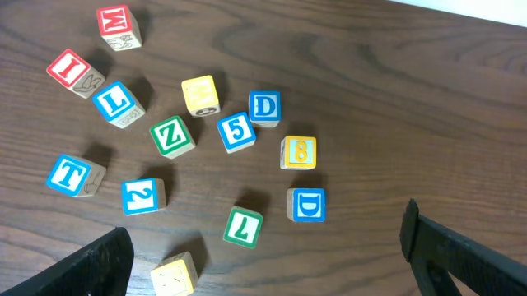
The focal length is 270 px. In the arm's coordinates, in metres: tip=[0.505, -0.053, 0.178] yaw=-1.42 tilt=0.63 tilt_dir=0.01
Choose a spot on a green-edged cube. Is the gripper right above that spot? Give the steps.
Green-edged cube: pixel (245, 220)
Going straight down, the gripper lands at: (244, 217)
Gap right in the picture ~ 0.001 m
Gap up in the picture ~ -0.002 m
Picture right, in the arm's axes = (cos(yaw), sin(yaw)) = (cos(-1.42), sin(-1.42)) = (0.150, -0.989)
Picture up, in the arm's axes = (-sin(yaw), cos(yaw)) = (0.989, 0.150)
Move = gap right * picture right + gap up * picture up = 0.001 * (0.150, -0.989) + (-0.002) * (0.989, 0.150) = (-0.002, -0.001) m
Goal = tip + move = (0.505, -0.053) + (-0.002, -0.001) = (0.503, -0.054) m
Distance to move = sqrt((-0.002)**2 + (-0.001)**2) = 0.002 m
Lined up (within 0.02 m)? 0.002 < 0.02, so yes
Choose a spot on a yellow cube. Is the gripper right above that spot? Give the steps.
Yellow cube: pixel (202, 101)
Going straight down, the gripper lands at: (244, 217)
Gap right in the picture ~ -0.043 m
Gap up in the picture ~ 0.109 m
Picture right, in the arm's axes = (cos(yaw), sin(yaw)) = (cos(-1.42), sin(-1.42)) = (0.150, -0.989)
Picture up, in the arm's axes = (-sin(yaw), cos(yaw)) = (0.989, 0.150)
Move = gap right * picture right + gap up * picture up = -0.043 * (0.150, -0.989) + 0.109 * (0.989, 0.150) = (0.101, 0.059) m
Goal = tip + move = (0.505, -0.053) + (0.101, 0.059) = (0.606, 0.006) m
Distance to move = sqrt(0.101**2 + 0.059**2) = 0.117 m
Lined up (within 0.02 m)? 0.117 >= 0.02, so no
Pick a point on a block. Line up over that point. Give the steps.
Block: pixel (70, 70)
Going straight down, the gripper lands at: (244, 217)
Gap right in the picture ~ -0.167 m
Gap up in the picture ~ 0.134 m
Picture right, in the arm's axes = (cos(yaw), sin(yaw)) = (cos(-1.42), sin(-1.42)) = (0.150, -0.989)
Picture up, in the arm's axes = (-sin(yaw), cos(yaw)) = (0.989, 0.150)
Move = gap right * picture right + gap up * picture up = -0.167 * (0.150, -0.989) + 0.134 * (0.989, 0.150) = (0.107, 0.185) m
Goal = tip + move = (0.505, -0.053) + (0.107, 0.185) = (0.612, 0.132) m
Distance to move = sqrt(0.107**2 + 0.185**2) = 0.214 m
Already lined up (within 0.02 m)? 0.214 >= 0.02, so no
